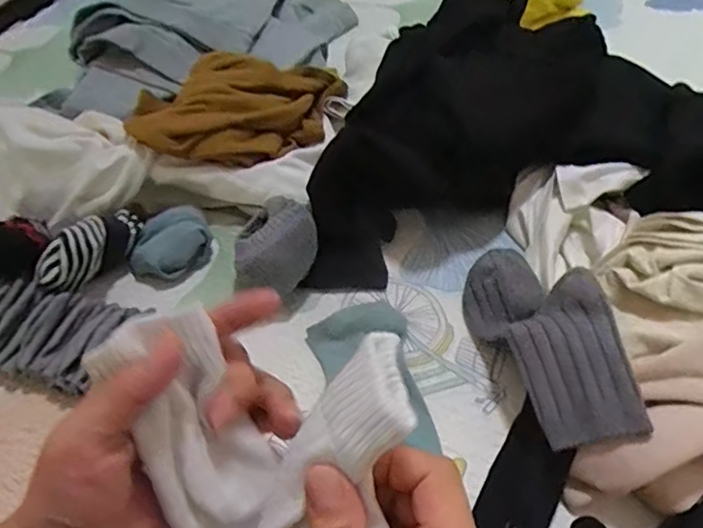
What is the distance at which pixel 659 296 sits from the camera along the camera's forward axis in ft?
1.52

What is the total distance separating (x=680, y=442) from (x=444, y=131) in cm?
38.0

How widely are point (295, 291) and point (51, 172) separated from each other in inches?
11.79

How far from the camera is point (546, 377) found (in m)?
0.46

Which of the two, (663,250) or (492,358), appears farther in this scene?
(492,358)

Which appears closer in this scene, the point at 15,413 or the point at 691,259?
the point at 691,259

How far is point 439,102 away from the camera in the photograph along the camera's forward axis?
0.63 m

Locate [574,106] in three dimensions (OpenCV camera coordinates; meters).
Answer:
(0.246, -0.174, 0.634)

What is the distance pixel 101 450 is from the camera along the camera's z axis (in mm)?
269

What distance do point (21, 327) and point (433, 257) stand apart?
0.41 m

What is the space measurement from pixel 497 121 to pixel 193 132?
33.2 cm

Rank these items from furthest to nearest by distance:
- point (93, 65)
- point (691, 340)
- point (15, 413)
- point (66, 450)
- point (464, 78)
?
point (93, 65), point (464, 78), point (15, 413), point (691, 340), point (66, 450)

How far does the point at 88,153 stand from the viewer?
632 mm

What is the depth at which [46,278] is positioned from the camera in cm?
57.3

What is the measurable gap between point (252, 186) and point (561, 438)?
1.328ft

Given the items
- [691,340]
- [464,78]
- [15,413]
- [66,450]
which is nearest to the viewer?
[66,450]

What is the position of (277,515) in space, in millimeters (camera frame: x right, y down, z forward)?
(-36, 123, 281)

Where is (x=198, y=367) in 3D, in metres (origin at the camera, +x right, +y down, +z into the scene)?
(-0.082, 0.056, 0.310)

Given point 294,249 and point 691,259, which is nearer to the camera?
point 691,259

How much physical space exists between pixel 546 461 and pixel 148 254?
0.43 meters

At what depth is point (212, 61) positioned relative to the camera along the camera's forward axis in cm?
69.1

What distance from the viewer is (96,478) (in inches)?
10.55

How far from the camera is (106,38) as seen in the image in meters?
0.73
